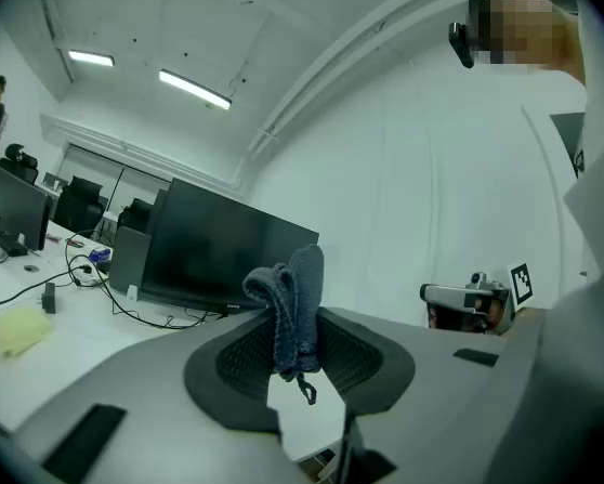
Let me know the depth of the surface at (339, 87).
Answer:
roughly 5.3 feet
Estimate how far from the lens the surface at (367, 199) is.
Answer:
roughly 3.0 feet
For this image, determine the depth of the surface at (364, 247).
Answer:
roughly 2.8 feet
